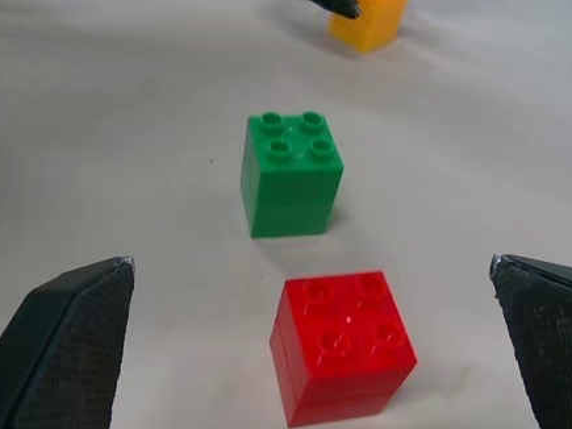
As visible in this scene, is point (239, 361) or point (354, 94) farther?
point (354, 94)

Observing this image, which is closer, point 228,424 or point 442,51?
point 228,424

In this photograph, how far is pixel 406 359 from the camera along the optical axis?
0.135 metres

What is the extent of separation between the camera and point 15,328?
0.065 m

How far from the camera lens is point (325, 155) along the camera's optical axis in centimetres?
18.2

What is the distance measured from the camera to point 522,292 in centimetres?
9.2

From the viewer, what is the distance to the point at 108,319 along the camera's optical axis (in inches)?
3.26

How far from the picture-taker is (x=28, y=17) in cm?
28.2

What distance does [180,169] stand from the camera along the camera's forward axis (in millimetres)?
220

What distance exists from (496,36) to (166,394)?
1.017 ft

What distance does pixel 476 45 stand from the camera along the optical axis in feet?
1.094

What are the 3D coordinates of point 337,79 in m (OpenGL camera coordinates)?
(0.028, 0.073, -0.284)

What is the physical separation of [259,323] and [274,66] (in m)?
0.159

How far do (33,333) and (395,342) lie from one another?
0.314 feet

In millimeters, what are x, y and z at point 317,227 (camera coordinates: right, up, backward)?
(12, -5, -205)

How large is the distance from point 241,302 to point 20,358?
0.403 feet

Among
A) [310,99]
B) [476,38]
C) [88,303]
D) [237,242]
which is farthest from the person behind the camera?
[476,38]

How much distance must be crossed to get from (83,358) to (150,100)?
7.65 inches

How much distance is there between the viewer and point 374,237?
0.693ft

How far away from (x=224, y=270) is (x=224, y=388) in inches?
1.79

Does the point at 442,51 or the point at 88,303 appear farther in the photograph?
the point at 442,51

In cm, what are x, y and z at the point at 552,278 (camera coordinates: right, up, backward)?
(4.3, -1.0, -8.5)

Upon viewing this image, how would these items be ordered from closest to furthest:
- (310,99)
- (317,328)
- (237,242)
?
(317,328)
(237,242)
(310,99)
